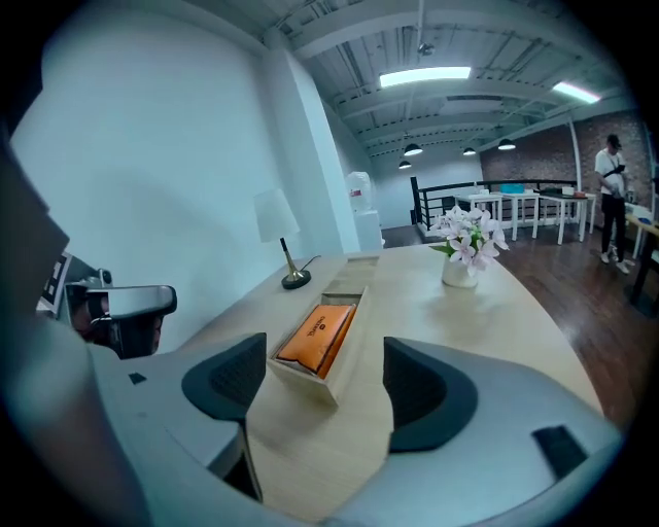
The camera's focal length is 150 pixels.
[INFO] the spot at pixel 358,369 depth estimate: 24 cm
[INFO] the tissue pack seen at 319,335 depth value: 23 cm
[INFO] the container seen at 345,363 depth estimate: 21 cm
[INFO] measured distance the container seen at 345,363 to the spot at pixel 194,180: 79 cm
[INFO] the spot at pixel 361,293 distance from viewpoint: 33 cm
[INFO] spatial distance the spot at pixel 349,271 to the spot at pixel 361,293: 14 cm
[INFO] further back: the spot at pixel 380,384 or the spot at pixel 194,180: the spot at pixel 194,180
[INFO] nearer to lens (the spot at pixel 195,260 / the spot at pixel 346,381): the spot at pixel 346,381
